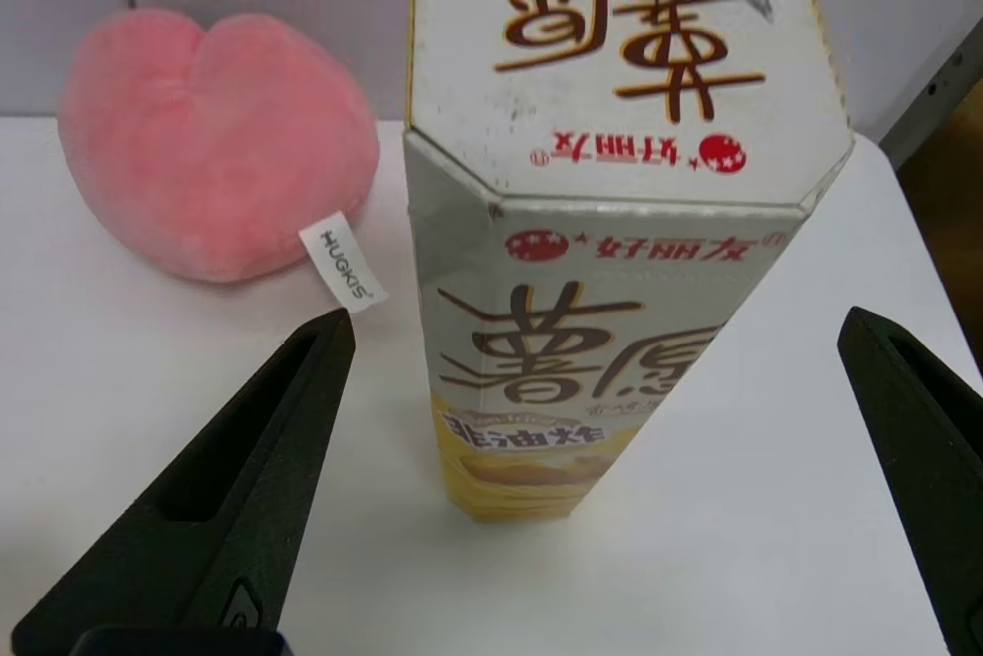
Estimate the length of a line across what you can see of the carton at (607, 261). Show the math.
True size ≈ 5.1 cm
Endpoints: (415, 261), (775, 261)
Size in pixels = 775 - 415 = 360 px
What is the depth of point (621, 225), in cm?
7.7
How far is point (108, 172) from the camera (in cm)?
24.0
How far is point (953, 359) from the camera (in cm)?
32.6
